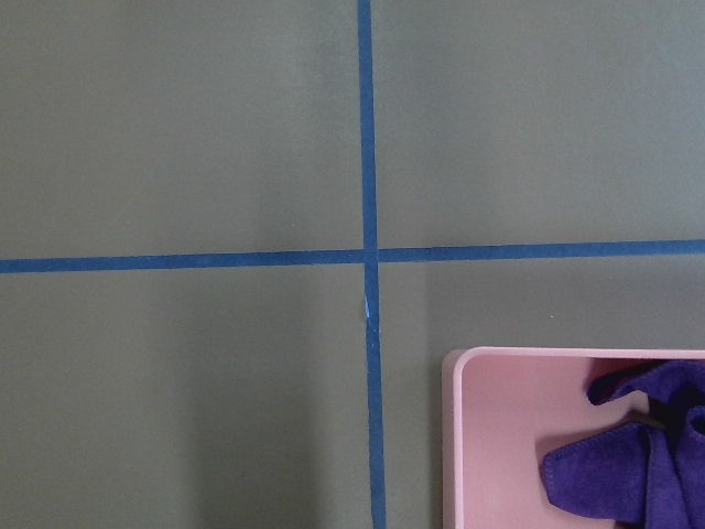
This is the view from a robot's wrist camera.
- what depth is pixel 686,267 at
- 36.0 centimeters
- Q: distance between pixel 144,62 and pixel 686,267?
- 42.2 centimeters
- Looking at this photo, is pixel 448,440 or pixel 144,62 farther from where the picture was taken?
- Pixel 144,62
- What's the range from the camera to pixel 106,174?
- 37.5 centimeters
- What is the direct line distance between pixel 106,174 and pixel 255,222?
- 11.6 centimeters
